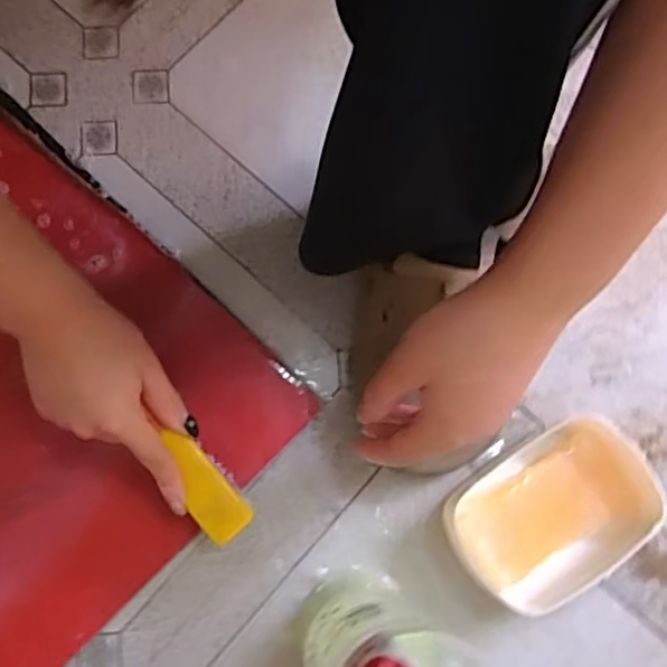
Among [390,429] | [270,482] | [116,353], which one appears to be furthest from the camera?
[270,482]

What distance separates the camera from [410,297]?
1.325 feet

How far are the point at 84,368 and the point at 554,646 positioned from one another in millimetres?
338

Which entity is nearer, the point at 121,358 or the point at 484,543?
the point at 121,358

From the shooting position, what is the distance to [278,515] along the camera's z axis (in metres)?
0.425

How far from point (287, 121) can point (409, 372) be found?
24.6 cm

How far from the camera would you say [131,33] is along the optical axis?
0.475 metres

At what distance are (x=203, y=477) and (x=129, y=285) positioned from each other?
14.1cm

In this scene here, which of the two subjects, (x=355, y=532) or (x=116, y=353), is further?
(x=355, y=532)

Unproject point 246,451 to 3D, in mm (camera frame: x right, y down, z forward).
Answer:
(-59, 77, 423)

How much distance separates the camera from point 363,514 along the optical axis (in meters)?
0.437

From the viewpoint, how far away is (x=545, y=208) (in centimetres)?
29.0

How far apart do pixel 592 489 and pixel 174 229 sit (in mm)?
320

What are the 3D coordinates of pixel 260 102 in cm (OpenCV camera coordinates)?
(-5.8, -17.0, 48.4)

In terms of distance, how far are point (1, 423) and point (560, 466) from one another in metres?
0.365

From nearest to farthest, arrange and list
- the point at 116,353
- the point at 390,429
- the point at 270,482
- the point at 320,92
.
1. the point at 116,353
2. the point at 390,429
3. the point at 270,482
4. the point at 320,92

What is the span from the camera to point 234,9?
0.494 metres

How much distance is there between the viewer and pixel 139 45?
0.474 metres

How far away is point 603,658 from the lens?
0.446 metres

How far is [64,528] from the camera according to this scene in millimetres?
399

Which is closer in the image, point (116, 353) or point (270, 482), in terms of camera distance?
point (116, 353)

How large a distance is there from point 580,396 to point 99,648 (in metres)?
0.352

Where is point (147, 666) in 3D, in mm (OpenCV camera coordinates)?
(-118, 207, 394)
